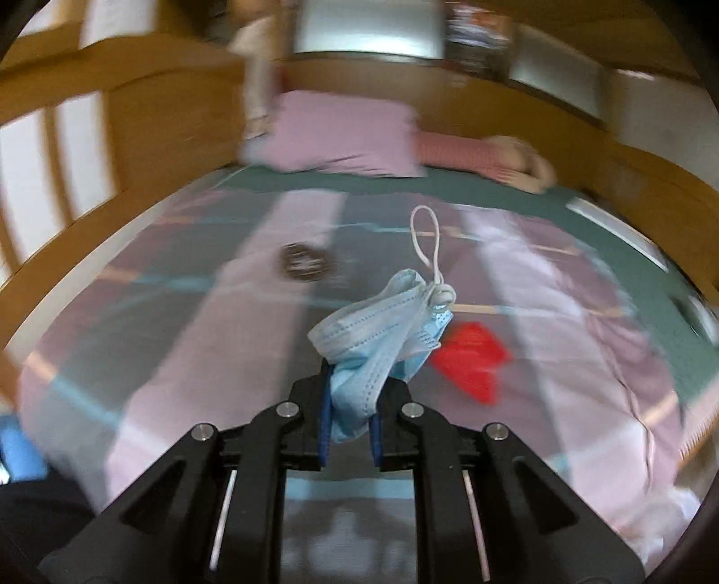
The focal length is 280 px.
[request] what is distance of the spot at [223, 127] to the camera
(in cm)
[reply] Maybe 73 centimetres.
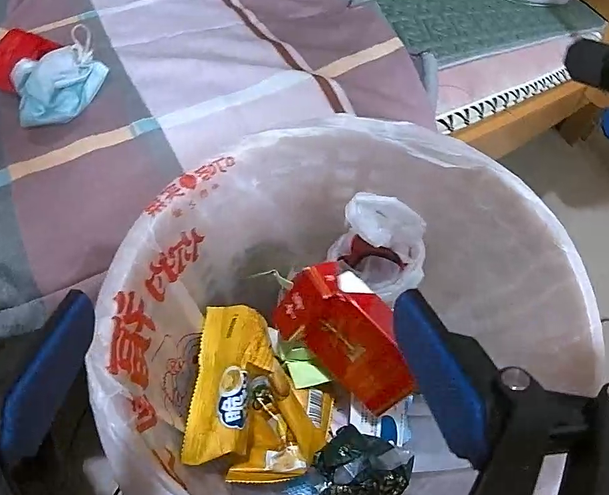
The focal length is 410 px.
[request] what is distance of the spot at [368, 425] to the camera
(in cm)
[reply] Maybe 28 centimetres.
